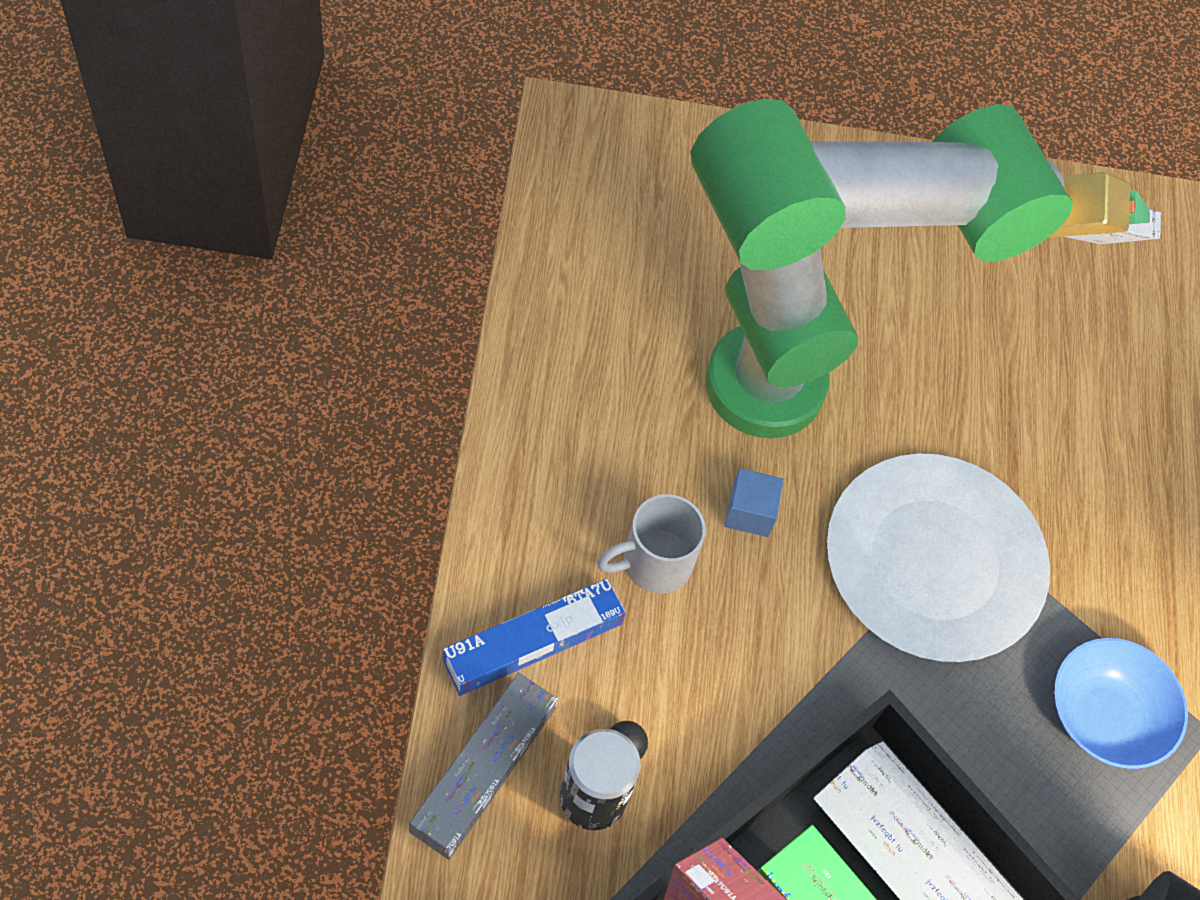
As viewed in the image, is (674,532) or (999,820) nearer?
(999,820)

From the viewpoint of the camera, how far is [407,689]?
2393 millimetres

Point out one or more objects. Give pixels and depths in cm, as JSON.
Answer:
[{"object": "mug", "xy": [663, 537], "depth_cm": 172.8}]

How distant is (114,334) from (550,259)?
103.4cm

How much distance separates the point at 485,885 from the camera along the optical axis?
60.88 inches

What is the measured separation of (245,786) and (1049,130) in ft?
6.056

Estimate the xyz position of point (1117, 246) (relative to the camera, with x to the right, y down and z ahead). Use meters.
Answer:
(0.627, -0.247, 1.970)

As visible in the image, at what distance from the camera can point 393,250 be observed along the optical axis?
2.744m

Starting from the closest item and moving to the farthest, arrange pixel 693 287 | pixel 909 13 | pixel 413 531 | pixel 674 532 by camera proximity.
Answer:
pixel 674 532, pixel 693 287, pixel 413 531, pixel 909 13

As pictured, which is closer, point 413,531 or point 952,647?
point 952,647

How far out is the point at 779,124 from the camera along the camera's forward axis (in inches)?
55.88

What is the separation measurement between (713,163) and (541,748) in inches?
23.61

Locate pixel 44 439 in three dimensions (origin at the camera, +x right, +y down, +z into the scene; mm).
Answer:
(-862, -16, 2522)

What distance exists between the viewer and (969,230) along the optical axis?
1.552 metres

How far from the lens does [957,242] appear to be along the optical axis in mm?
1949

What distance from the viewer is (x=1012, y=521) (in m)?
1.768

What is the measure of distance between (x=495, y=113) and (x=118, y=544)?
102.0 centimetres

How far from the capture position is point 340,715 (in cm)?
236.5
